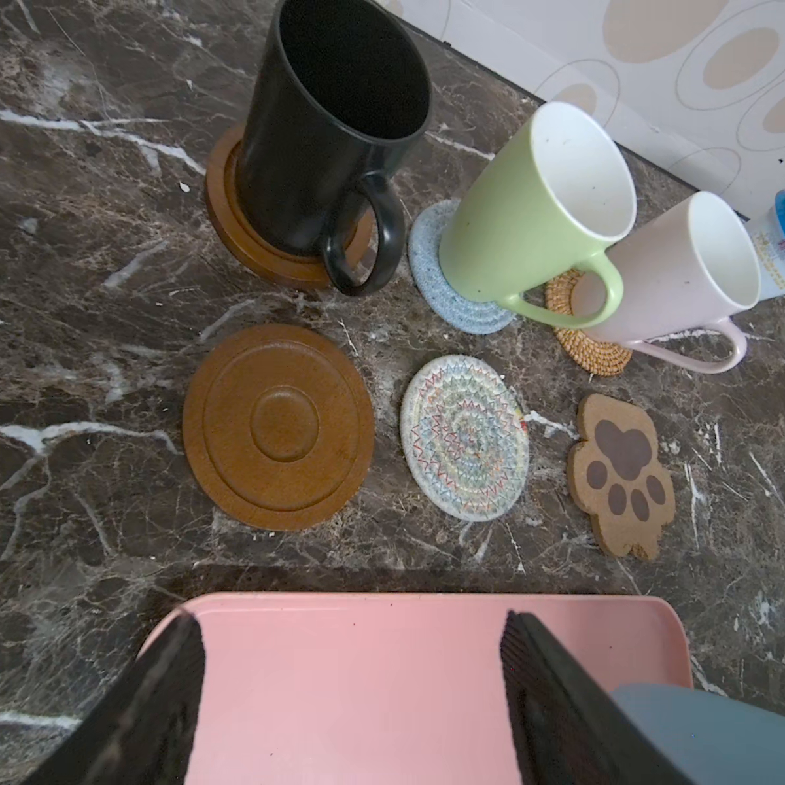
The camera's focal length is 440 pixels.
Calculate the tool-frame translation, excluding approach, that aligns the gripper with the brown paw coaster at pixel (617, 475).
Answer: 212 millimetres to the right / 127 millimetres down
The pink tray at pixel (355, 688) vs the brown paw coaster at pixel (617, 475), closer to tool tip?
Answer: the pink tray
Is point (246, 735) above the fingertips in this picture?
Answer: no
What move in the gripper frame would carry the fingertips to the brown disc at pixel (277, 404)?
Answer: 42 millimetres to the left / 30 millimetres down / 157 millimetres forward
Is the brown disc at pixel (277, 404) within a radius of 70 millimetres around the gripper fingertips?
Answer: no
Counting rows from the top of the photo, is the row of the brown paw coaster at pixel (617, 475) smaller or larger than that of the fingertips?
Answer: smaller
